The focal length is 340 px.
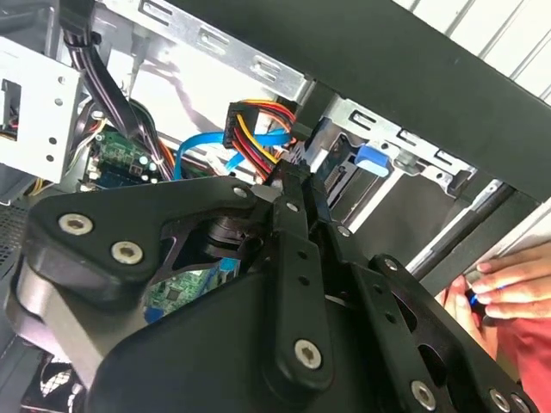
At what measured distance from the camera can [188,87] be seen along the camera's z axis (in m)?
0.306

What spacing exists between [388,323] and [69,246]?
0.243 feet

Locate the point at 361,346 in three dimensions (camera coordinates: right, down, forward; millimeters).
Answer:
(21, 35, 83)

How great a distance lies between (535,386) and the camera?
57.5cm

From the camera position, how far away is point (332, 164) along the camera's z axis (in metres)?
0.185

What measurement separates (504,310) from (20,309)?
1.530 ft

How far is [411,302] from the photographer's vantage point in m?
0.107

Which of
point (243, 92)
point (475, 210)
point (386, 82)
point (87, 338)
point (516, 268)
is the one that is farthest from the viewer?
point (516, 268)

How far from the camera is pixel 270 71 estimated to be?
0.136m

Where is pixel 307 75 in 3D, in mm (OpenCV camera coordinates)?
(13, -50, 133)

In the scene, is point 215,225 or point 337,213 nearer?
point 215,225

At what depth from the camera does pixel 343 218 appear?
0.199 metres

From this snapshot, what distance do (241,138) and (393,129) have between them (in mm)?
72

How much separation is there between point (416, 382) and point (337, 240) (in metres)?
0.059

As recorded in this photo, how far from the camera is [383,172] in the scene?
0.556 feet

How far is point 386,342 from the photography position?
77 mm

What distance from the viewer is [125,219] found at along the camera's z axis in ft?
0.263

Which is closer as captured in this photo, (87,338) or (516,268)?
(87,338)

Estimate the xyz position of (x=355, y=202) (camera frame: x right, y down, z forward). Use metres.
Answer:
(0.046, -0.001, 0.192)

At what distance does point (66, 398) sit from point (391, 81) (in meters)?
0.410

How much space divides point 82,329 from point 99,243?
17 millimetres

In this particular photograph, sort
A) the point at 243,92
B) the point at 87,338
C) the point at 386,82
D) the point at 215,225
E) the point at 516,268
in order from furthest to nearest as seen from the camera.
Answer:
the point at 516,268 → the point at 243,92 → the point at 386,82 → the point at 215,225 → the point at 87,338

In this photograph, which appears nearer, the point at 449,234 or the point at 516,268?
the point at 449,234
